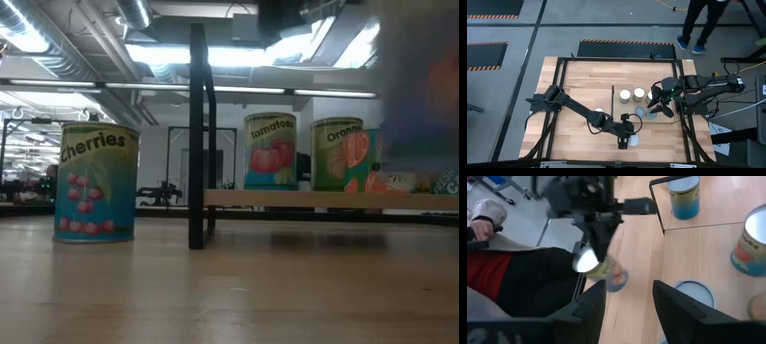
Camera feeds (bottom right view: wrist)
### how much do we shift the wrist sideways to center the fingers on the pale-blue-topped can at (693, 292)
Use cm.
10.9 right

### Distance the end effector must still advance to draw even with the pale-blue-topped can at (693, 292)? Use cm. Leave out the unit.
10.6

